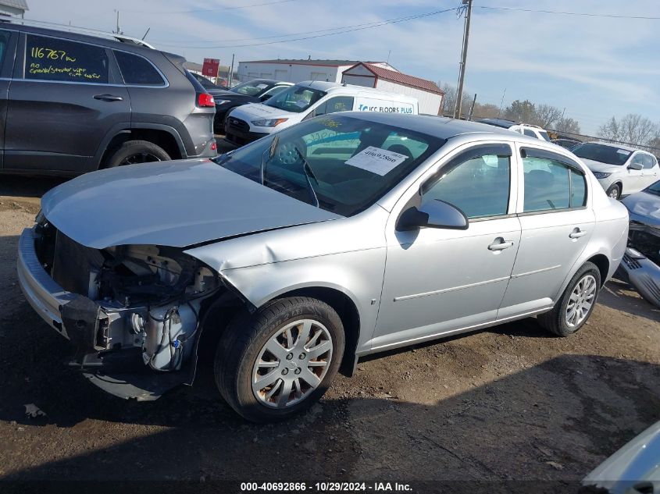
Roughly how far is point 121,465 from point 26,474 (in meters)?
0.41

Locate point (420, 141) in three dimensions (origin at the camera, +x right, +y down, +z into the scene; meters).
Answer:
(0.62, -0.73, 3.91)

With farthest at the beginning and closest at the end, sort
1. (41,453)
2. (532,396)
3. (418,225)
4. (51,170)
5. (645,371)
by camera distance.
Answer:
(51,170), (645,371), (532,396), (418,225), (41,453)

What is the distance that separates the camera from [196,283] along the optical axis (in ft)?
9.73

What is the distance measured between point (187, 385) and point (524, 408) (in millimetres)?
2310

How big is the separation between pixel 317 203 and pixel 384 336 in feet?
3.15

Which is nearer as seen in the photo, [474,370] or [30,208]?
[474,370]

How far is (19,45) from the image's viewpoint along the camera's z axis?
235 inches

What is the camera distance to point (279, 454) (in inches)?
119

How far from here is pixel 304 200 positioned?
351cm

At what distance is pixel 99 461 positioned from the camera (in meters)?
2.78

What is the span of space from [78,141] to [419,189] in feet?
14.2

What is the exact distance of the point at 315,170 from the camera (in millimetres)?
3887

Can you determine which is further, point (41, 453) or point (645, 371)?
point (645, 371)

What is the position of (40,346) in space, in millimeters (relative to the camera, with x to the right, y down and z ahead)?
(-1825, 630, 3572)

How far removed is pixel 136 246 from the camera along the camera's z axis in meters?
3.04

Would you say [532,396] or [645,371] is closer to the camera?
[532,396]

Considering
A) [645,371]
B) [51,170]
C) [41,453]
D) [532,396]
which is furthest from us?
[51,170]

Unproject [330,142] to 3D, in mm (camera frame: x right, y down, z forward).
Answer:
(0, -778, 4219)

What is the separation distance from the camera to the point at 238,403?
3.04 metres

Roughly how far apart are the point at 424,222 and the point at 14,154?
4.79 m

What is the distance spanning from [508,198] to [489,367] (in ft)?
4.38

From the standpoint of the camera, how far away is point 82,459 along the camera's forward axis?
2.78 metres
